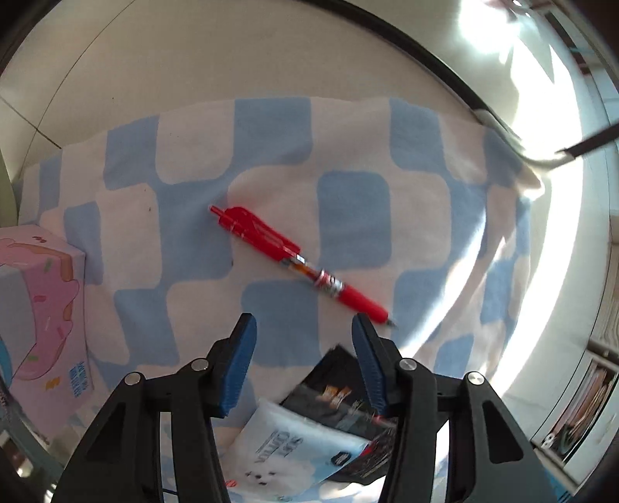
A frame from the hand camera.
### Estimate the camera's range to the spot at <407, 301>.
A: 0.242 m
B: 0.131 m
B

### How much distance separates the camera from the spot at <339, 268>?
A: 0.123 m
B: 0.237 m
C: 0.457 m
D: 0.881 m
A

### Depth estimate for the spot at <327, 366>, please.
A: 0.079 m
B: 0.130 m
B

